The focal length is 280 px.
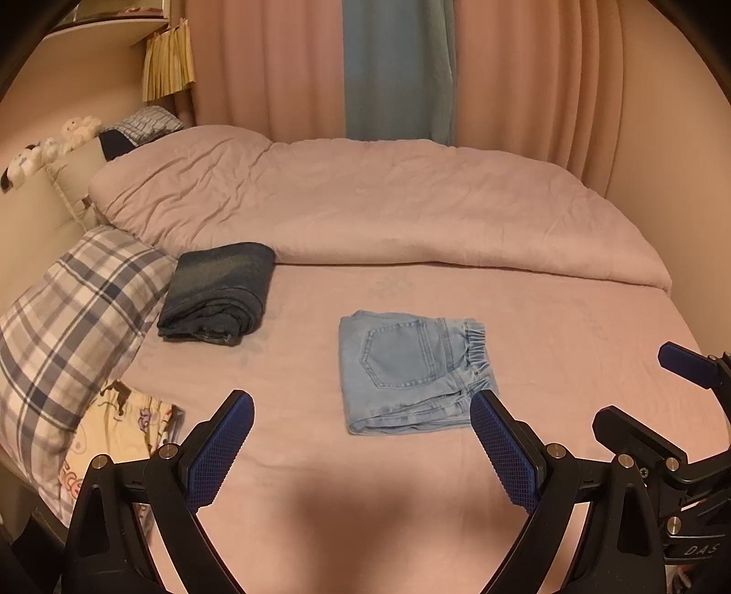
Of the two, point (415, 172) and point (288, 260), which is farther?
point (415, 172)

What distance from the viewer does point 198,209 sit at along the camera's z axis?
0.610 meters

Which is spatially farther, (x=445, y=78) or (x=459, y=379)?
(x=445, y=78)

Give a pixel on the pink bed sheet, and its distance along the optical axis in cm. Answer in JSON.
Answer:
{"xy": [571, 329], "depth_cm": 43.2}

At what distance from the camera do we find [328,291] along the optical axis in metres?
0.518

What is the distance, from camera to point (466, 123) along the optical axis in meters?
0.949

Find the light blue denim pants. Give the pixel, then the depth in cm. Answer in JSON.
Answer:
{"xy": [414, 373], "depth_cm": 37.1}

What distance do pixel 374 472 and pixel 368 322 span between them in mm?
220

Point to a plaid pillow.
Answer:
(69, 325)

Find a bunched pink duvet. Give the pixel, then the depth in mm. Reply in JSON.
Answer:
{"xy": [366, 206], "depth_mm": 613}

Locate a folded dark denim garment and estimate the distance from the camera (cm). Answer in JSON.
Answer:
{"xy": [219, 293], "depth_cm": 40.6}

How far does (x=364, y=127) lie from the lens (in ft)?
3.412

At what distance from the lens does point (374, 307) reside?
1.597 ft

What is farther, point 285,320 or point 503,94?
point 503,94

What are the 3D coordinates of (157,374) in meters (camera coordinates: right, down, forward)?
(-0.357, 0.110, 0.382)

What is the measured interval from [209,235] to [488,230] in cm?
62.0

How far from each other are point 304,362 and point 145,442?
0.269 metres

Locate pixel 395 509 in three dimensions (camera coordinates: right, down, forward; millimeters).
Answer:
(35, 226, 263)

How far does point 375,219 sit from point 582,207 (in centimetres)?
68.9

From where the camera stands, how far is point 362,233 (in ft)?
1.781

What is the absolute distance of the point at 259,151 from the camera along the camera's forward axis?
34.48 inches

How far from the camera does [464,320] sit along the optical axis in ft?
1.430
